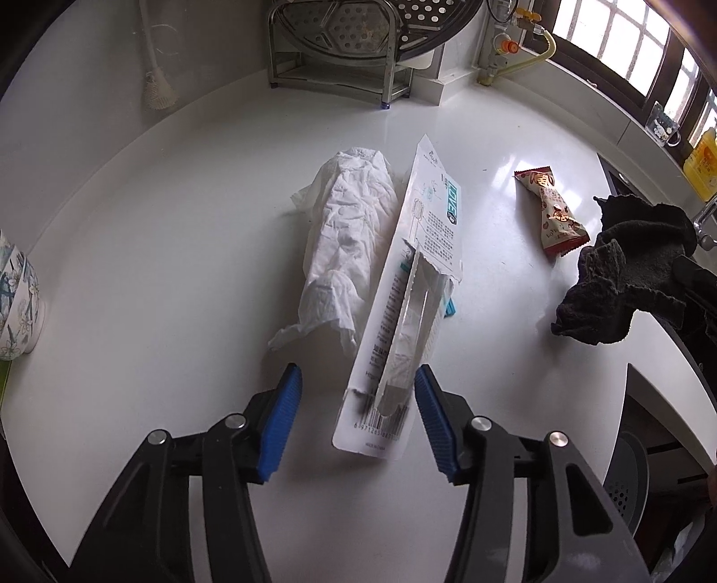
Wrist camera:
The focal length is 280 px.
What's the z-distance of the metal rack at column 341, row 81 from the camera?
302mm

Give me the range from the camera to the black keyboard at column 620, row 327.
The camera can't see the black keyboard from here.

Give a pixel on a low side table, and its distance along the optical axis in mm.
I can't tell, because I don't see any low side table.

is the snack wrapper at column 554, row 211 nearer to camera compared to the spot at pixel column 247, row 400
No

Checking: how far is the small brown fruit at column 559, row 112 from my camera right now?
I can't tell, because I don't see any small brown fruit.

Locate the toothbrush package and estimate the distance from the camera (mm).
column 406, row 305, 125mm

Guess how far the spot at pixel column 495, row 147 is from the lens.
280mm

